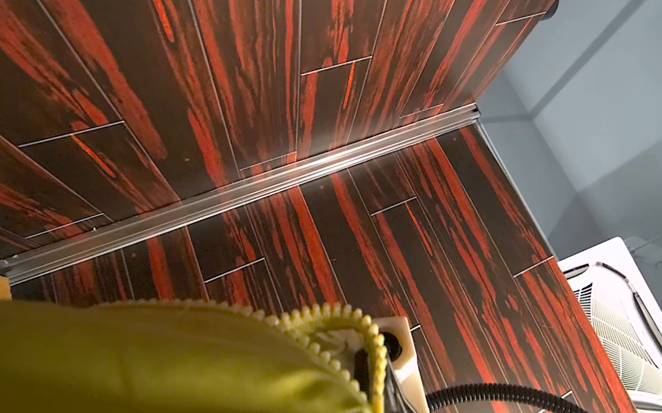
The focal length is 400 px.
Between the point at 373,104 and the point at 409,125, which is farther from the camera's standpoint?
the point at 409,125

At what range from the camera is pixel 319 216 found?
31.82 inches

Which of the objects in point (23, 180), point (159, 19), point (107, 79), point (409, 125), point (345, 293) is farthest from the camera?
point (409, 125)

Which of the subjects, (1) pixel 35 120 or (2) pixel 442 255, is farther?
(2) pixel 442 255

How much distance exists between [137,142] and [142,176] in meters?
0.09

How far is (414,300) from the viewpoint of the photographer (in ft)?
2.50

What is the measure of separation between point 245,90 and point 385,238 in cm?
40.0

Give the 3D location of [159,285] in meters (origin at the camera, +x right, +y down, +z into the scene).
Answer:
(-0.297, 0.133, 0.738)

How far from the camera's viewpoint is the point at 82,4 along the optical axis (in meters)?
0.36

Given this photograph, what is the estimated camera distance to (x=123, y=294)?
28.65 inches

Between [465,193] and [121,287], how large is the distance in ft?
2.27

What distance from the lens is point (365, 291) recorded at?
0.76 meters

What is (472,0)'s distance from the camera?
549 mm

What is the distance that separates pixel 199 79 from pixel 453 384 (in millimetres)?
632

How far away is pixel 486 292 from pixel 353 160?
1.237ft

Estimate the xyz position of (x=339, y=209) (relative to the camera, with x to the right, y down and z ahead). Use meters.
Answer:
(0.023, 0.008, 0.817)

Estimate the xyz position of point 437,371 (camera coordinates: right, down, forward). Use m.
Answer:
(0.202, 0.289, 0.721)

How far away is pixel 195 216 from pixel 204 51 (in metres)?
0.39

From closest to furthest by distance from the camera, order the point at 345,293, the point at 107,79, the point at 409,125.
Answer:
the point at 107,79
the point at 345,293
the point at 409,125

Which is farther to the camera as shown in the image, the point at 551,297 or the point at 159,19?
the point at 551,297

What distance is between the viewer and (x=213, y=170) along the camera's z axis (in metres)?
0.71

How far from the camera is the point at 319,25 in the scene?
0.48m

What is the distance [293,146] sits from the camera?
2.439 feet
